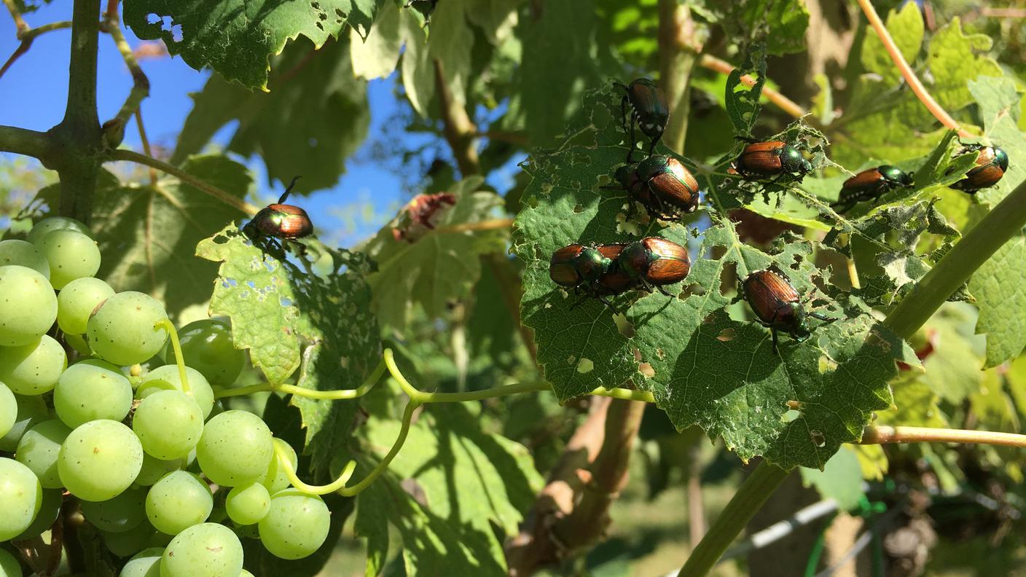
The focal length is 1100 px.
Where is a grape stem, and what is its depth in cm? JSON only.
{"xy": [406, 417], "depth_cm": 17.2}
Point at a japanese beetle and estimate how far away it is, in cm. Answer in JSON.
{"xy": [871, 186], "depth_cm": 18.4}
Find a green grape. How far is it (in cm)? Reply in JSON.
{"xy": [100, 460], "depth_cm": 14.5}
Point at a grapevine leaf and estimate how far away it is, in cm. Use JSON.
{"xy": [698, 323], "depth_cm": 16.4}
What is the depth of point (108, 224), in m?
0.21
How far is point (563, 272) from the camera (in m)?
0.16
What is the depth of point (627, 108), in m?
0.18
